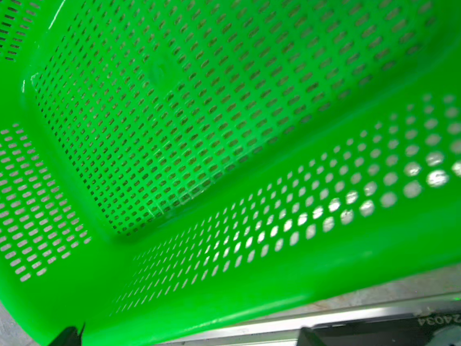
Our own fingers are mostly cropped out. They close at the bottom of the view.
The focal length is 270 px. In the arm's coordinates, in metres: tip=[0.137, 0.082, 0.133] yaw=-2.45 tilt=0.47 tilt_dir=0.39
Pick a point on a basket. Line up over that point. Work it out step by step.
Basket: pixel (199, 110)
Where the gripper would land: (235, 273)
Error right in the picture ≈ -0.061 m
Error up in the picture ≈ 0.061 m
Picture right, in the arm's axes = (cos(yaw), sin(yaw)) = (cos(-2.45), sin(-2.45)) = (-0.770, -0.638)
Picture up, in the arm's axes = (-sin(yaw), cos(yaw)) = (0.638, -0.770)
Move = error right * picture right + error up * picture up = -0.061 * (-0.770, -0.638) + 0.061 * (0.638, -0.770) = (0.086, -0.008) m
New position = tip + move = (0.137, 0.082) + (0.086, -0.008) = (0.223, 0.074) m
Length of the move = sqrt(0.086^2 + (-0.008)^2) = 0.086 m
Lined up before the move (within 0.02 m)? 0.086 >= 0.02, so no
